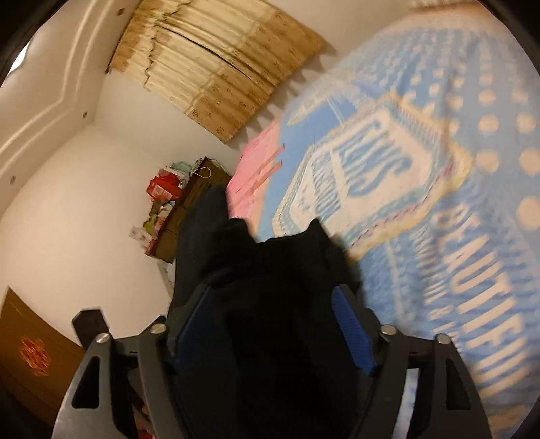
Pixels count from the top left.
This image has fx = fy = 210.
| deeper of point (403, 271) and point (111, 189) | point (111, 189) |
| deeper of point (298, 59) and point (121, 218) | point (121, 218) |
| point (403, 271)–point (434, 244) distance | 0.03 meters |
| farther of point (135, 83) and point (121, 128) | point (121, 128) |
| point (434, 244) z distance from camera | 0.13 meters |
